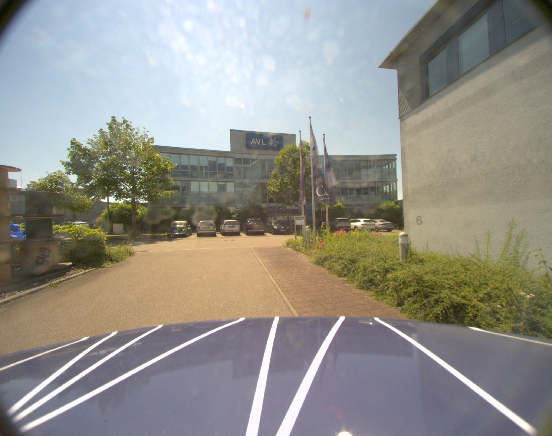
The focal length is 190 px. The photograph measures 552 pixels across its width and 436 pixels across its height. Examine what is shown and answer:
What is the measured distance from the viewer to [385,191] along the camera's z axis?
104 ft

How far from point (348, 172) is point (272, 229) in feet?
62.3

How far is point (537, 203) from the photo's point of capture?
16.2 feet

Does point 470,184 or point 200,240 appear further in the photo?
point 200,240

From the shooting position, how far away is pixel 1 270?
4446mm

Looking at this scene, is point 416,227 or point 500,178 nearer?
point 500,178

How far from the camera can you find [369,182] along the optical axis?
31767mm

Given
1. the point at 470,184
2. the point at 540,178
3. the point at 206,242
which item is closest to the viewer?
the point at 540,178

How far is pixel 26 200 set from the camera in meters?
5.29

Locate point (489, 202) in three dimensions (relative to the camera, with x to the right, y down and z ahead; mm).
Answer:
(6465, -524, 5892)

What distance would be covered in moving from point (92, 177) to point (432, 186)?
21.5 m

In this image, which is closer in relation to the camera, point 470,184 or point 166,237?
point 470,184

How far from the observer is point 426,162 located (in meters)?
7.89

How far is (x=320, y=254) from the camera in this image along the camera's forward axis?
21.5 ft

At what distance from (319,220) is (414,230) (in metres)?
18.6

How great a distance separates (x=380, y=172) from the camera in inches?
1256

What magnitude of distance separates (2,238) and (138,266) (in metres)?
3.29

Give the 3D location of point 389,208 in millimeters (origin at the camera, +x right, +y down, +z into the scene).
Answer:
(15923, -1686, 27544)

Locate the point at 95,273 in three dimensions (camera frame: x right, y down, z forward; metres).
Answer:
(-5.97, 1.75, 6.38)

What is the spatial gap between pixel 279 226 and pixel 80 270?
48.8 ft

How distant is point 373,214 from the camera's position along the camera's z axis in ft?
94.7

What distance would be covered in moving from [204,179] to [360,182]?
2415 cm

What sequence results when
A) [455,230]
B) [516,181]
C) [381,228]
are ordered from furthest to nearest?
1. [381,228]
2. [455,230]
3. [516,181]
